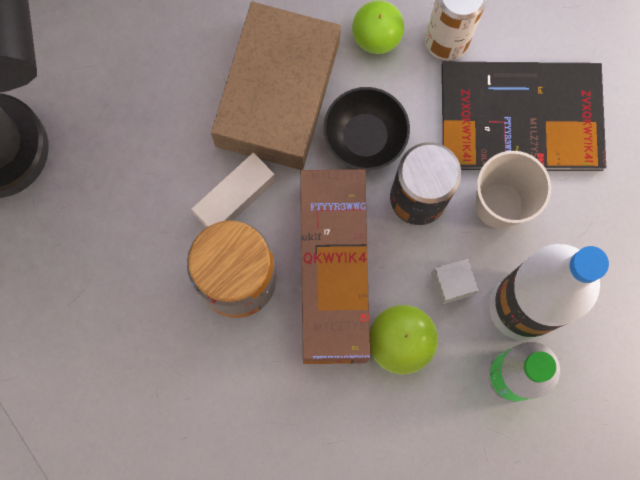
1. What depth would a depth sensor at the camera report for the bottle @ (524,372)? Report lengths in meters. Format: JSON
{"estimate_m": 1.08}
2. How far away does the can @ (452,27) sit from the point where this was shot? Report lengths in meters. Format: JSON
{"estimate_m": 1.17}
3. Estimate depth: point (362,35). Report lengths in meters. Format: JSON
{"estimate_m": 1.23}
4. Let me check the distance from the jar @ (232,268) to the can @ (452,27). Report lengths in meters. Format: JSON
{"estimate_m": 0.36}
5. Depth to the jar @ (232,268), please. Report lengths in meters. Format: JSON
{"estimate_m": 1.09}
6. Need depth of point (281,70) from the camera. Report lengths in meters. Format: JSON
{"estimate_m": 1.21}
